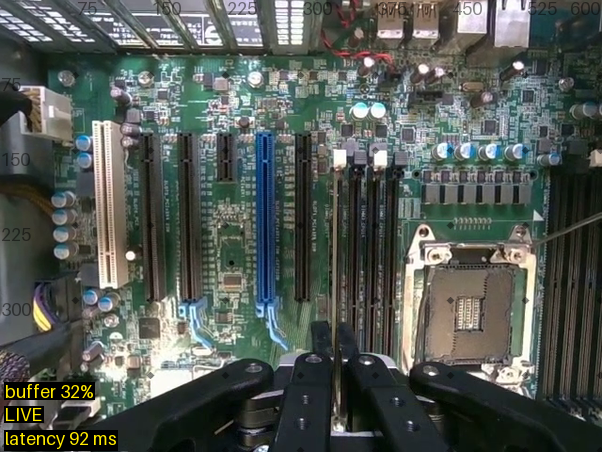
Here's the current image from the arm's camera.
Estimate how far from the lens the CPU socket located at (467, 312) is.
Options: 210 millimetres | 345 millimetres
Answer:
210 millimetres
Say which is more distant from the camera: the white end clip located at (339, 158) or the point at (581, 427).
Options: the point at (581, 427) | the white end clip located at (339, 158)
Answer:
the white end clip located at (339, 158)
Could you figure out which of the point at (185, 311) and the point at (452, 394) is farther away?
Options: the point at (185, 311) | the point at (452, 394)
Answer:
the point at (185, 311)
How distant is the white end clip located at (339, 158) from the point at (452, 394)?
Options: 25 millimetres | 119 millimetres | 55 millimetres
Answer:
119 millimetres
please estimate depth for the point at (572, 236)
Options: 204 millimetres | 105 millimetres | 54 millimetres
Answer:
204 millimetres
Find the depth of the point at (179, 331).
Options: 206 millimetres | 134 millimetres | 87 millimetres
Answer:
206 millimetres
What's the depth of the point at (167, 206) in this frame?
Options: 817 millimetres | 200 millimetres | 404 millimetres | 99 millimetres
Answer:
200 millimetres
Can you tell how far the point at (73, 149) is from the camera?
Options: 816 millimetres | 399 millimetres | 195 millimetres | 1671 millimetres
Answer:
195 millimetres
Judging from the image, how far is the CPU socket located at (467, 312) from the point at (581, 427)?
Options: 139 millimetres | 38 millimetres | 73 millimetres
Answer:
139 millimetres
